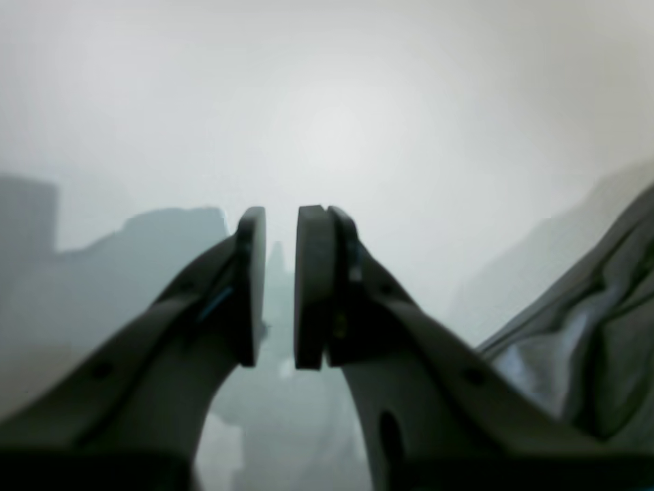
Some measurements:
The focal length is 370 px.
(1) What is the distance between the camera and the spot at 619,180? In metres, please.
Solution: 0.201 metres.
(2) Tell me the distance from the viewpoint to the point seen at 637,307. In metres, please.
Solution: 0.191 metres.
(3) Would you say the spot at 600,46 sits under 0.4 metres away from the camera? (Y/N)
Solution: Y.
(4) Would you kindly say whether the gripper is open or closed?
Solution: It is slightly open.
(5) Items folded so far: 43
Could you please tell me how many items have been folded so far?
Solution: 43 items.
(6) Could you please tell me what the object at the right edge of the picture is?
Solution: It looks like a piece of crumpled, dark grey fabric.
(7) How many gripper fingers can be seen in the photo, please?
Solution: There are two gripper fingers in view.
(8) What is the depth value of the spot at 636,355? In metres, please.
Solution: 0.187 metres.
